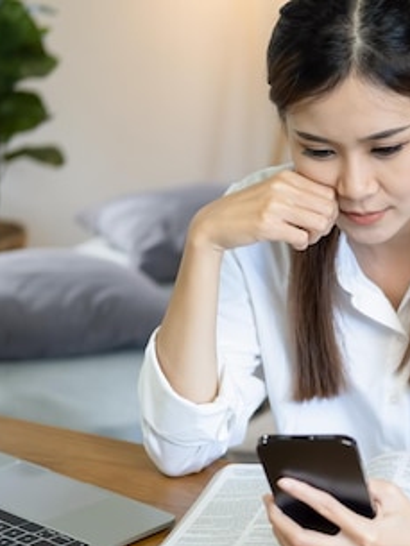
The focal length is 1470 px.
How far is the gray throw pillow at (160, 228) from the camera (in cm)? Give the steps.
Edges: (78, 219), (225, 187)
True size ≈ 37.2 cm
Size in the image = √((225 − 78)² + (219 − 187)²) = 150 px
Distance from the camera = focal length × true size / size in the image = 1470 × 37.2 / 150 = 364.6 cm
